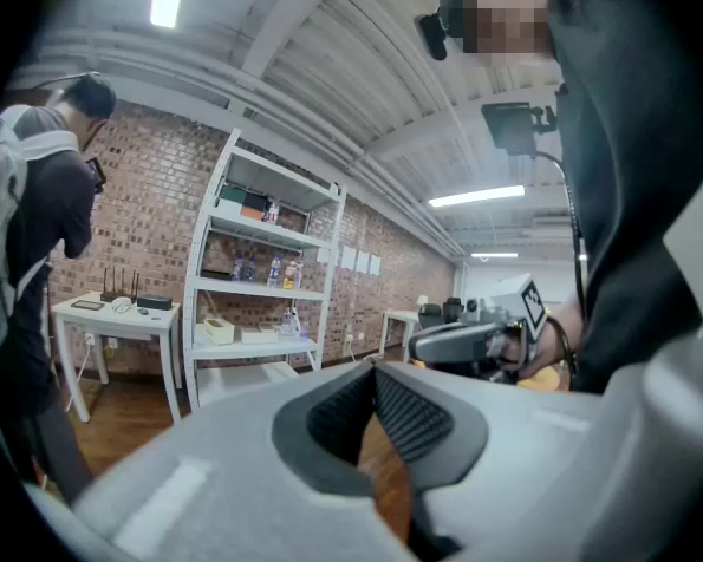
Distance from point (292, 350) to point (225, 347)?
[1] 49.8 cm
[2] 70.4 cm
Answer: [1]
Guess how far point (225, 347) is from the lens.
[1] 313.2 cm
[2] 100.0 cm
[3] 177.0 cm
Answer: [2]
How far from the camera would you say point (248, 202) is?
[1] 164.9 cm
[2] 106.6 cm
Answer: [2]
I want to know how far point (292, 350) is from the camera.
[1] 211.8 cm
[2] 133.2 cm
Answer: [2]
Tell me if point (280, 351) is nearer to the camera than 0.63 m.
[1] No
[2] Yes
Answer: [1]
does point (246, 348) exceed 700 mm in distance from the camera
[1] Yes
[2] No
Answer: [1]
